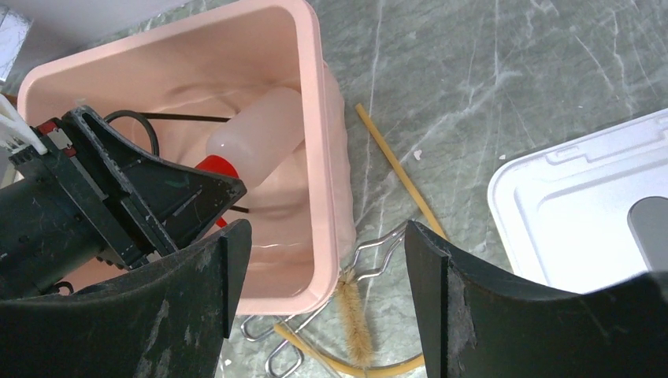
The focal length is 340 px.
- Judging by the camera image, is 'the gripper is not to the left of the bottle at [251, 143]' false or true?
- True.
- With the camera turning rightward, would whatever is at the centre of the current view leave the shot earlier or later than the pink bin at [198, 66]?
- Later.
- Does the part of the pink bin at [198, 66] lie within pixel columns 0 to width / 2?
- Yes.
